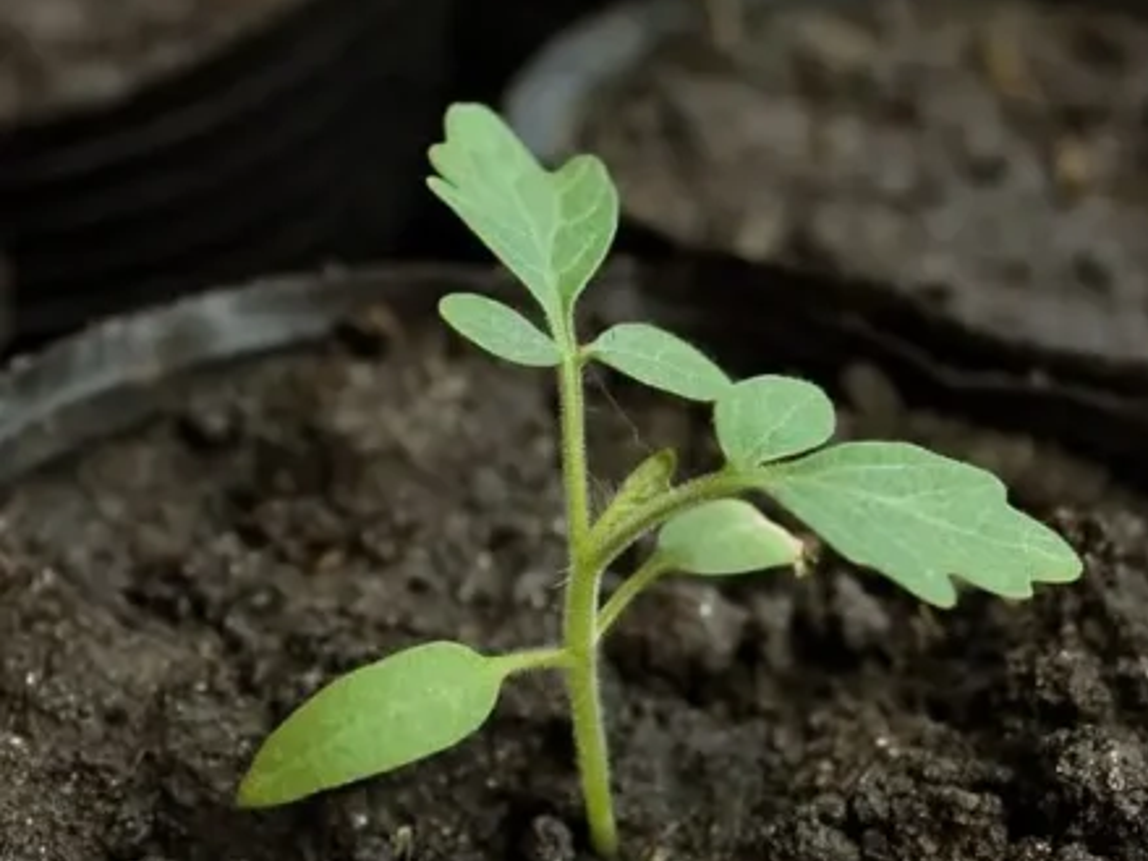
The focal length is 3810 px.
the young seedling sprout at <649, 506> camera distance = 28 centimeters.
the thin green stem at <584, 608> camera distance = 28 centimeters.
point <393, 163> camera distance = 41 centimeters.
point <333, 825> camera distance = 29 centimeters.
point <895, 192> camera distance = 37 centimeters.
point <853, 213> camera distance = 37 centimeters.
